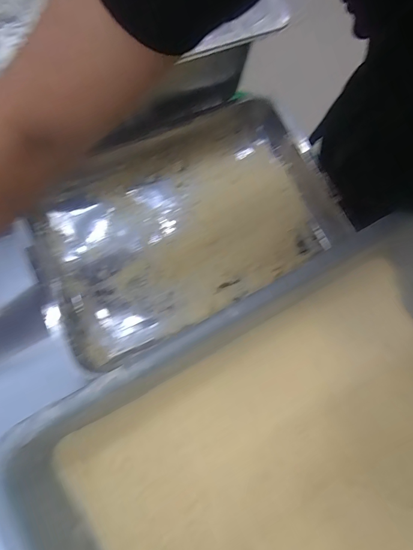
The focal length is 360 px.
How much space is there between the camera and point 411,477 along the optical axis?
1.131 feet

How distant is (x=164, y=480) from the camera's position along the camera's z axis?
36.6cm

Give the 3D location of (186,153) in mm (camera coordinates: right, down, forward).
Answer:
(-27, -172, 506)

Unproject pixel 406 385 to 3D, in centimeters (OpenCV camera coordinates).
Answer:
(20.9, 11.6, 37.6)

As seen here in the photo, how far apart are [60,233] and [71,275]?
0.198ft

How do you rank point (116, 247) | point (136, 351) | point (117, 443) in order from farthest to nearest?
point (116, 247)
point (136, 351)
point (117, 443)

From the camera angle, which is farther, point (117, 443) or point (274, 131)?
point (274, 131)

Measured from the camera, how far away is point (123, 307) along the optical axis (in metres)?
0.449

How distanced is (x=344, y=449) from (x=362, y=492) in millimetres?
39

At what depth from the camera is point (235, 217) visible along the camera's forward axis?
49.7 cm

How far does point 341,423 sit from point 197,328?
197 mm

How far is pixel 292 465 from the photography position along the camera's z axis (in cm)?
37.2

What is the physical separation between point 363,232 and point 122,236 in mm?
298

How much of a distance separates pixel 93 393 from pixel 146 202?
0.286 metres

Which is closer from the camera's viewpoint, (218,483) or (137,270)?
(218,483)

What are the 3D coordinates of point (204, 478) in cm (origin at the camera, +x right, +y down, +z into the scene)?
(-0.2, 21.1, 37.3)

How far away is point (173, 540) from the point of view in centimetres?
34.9

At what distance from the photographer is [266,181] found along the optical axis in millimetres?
512

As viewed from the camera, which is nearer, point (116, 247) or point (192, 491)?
point (192, 491)

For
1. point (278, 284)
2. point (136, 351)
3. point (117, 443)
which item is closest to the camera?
point (278, 284)

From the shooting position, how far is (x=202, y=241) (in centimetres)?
48.3

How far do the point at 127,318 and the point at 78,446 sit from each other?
6.05 inches

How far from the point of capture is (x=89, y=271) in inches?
18.16
